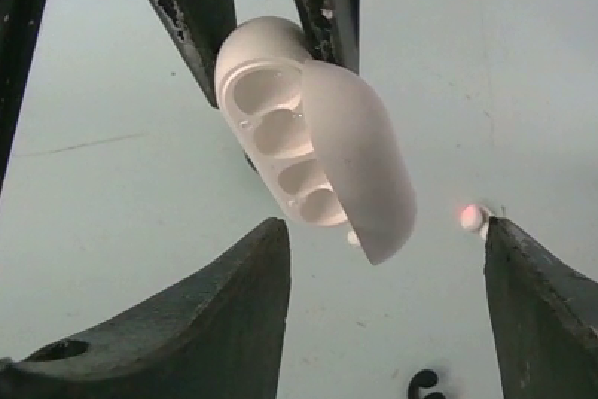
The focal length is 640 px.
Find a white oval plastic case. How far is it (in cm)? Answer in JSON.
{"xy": [302, 110], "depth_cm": 14.0}
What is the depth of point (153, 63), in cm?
41.7
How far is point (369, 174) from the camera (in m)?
0.142
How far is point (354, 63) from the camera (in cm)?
16.0
